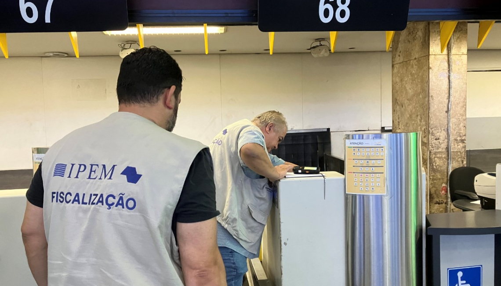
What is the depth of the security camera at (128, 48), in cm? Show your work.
Opposite edges: (119, 54), (138, 42)
Real size ~ 29.5 cm
Apparent size = sqrt((138 - 119)**2 + (54 - 42)**2) = 22 px
Focal length ~ 350 px
Distance from the camera = focal length * real size / apparent size = 350 * 29.5 / 22 = 469.3 cm
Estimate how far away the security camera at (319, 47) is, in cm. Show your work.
Opposite edges: (307, 49), (330, 49)
Real size ~ 29.2 cm
Apparent size = 330 - 307 = 23 px
Distance from the camera = focal length * real size / apparent size = 350 * 29.2 / 23 = 444.3 cm
